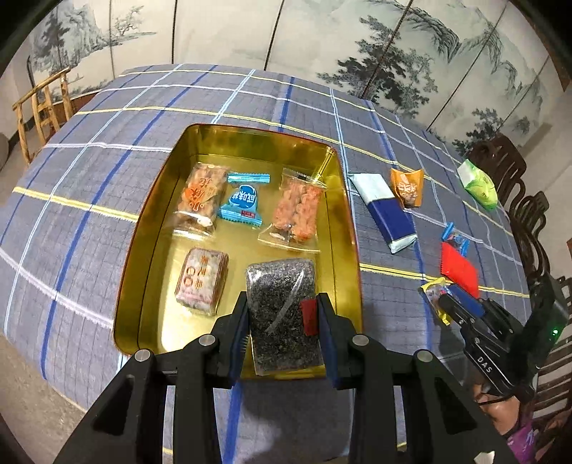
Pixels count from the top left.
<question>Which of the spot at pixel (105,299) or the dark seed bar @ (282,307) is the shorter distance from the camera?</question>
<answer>I'd say the dark seed bar @ (282,307).</answer>
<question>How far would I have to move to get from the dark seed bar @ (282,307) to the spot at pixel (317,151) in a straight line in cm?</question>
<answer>I'd say 20.4 centimetres.</answer>
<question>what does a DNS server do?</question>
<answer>Translates domain names into IP addresses</answer>
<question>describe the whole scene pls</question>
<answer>A robot gripper reaches over a shiny gold tray holding several wrapped snack-like packages. More colourful packets lie on the plaid tablecloth to the right, where a second black gripper is near a small yellow packet. Dark chairs and a wall with painted trees are in the background.</answer>
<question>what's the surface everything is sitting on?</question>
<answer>It's a table covered with a grey-blue plaid cloth with white, blue and yellow lines.</answer>
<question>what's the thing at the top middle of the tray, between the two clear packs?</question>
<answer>It's a small bright blue packet with lettering on it.</answer>
